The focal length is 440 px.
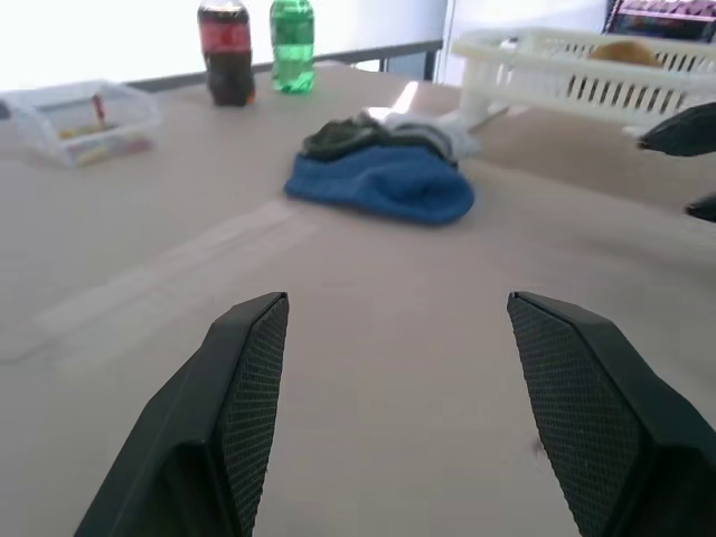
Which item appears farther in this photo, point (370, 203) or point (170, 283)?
point (370, 203)

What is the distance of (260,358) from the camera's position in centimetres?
7.9

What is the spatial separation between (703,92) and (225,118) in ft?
1.581

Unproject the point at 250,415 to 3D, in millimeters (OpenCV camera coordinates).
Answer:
(-17, 23, 71)

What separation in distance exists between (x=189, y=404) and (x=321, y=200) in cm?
29.3

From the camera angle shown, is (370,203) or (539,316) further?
(370,203)

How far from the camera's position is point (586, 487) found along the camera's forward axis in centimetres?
7.0

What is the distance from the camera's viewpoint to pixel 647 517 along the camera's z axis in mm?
60

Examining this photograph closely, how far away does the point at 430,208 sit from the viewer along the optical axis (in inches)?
12.88

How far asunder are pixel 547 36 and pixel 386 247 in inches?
18.64

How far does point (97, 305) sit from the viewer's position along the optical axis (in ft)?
0.783

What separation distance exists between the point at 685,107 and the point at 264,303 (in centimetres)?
41.0

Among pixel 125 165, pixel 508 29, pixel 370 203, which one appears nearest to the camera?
pixel 370 203

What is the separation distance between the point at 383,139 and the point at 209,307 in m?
0.214

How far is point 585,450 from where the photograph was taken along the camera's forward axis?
0.071m

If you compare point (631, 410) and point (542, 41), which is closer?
point (631, 410)

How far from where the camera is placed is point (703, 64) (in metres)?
0.485

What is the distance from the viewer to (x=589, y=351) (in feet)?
0.232

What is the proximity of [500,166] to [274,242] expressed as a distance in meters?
0.253

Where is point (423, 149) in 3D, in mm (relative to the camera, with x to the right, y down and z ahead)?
(53, -98, 353)

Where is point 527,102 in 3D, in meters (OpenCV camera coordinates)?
(0.163, -0.163, 0.420)

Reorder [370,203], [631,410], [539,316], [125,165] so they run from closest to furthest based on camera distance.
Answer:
[631,410] → [539,316] → [370,203] → [125,165]

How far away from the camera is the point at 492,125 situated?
0.541 m
